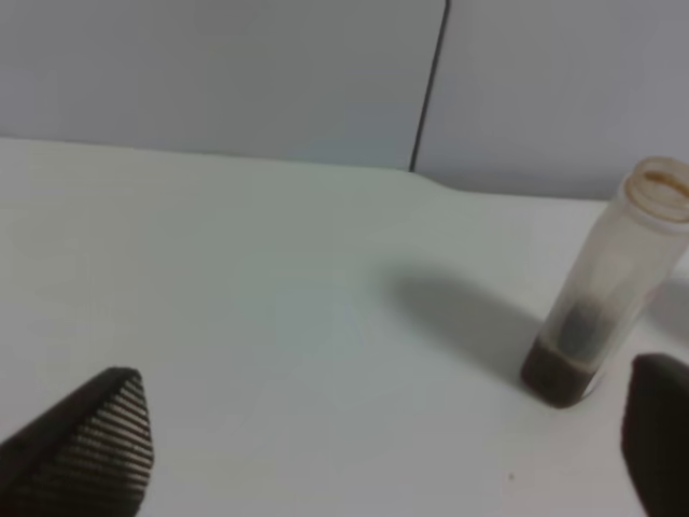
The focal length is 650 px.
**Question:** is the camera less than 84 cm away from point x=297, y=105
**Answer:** yes

